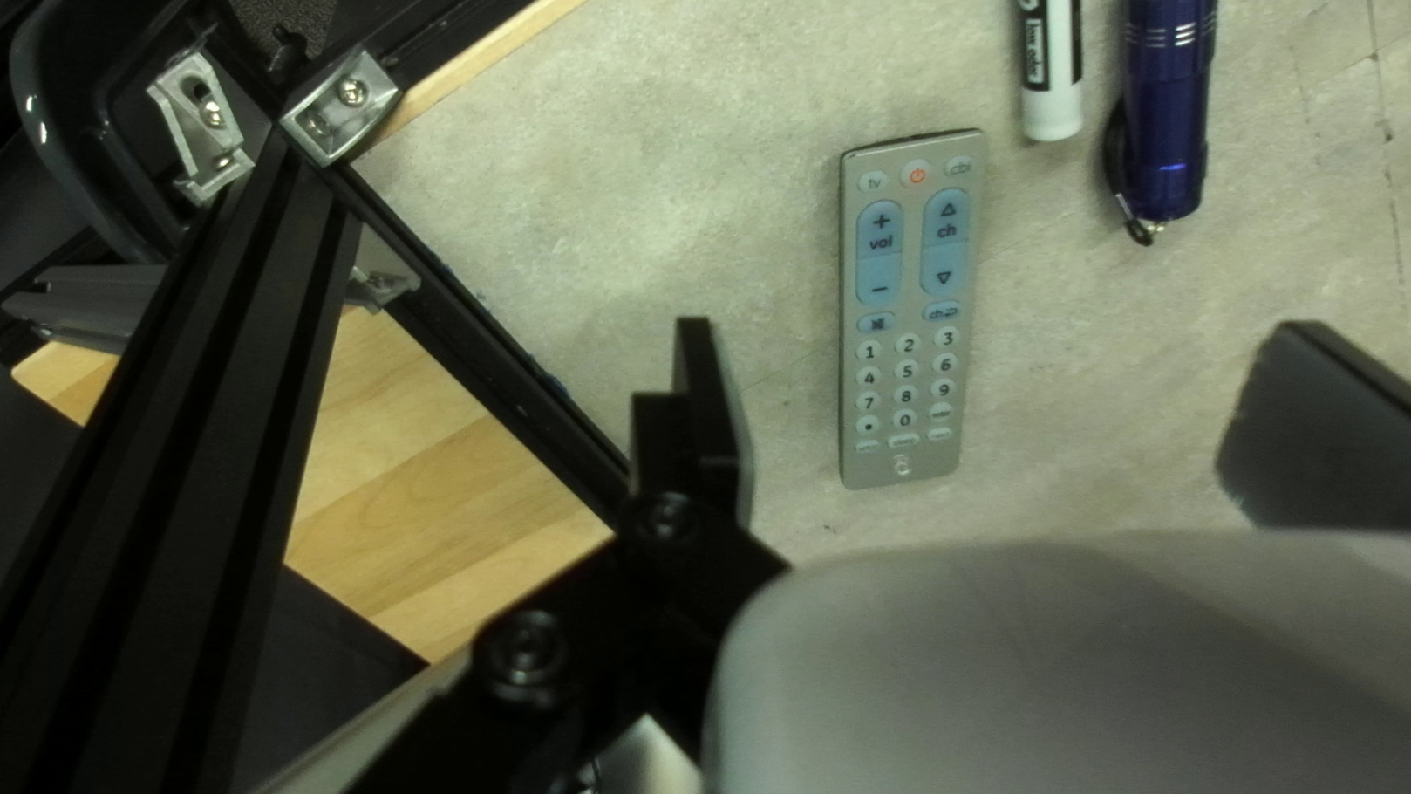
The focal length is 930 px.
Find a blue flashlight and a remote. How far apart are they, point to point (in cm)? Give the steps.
Blue flashlight: at (1167, 87), depth ≈ 29.4 cm
Remote: at (910, 308), depth ≈ 33.5 cm
Difference in the image plane ≈ 9.6 cm
Depth difference = 33.5 - 29.4 = 4.1 cm
Straight-line distance = √(difference in the image plane² + depth difference²) = √(9.6² + 4.1²) = 10.4 cm
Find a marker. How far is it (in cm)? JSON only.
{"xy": [1048, 0], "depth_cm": 27.8}
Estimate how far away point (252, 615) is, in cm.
17.5
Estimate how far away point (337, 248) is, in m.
0.274
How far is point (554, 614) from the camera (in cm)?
10.0
